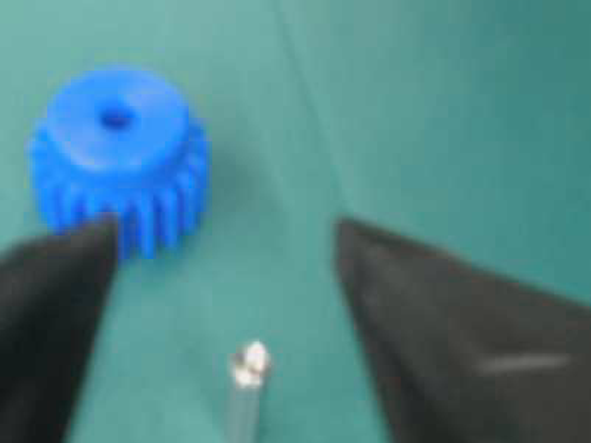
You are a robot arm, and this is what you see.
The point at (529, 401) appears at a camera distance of nine centimetres.
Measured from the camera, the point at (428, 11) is forty-five centimetres away.
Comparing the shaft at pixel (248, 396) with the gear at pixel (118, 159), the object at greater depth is the gear.
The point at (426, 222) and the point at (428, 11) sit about thirteen centimetres from each other.
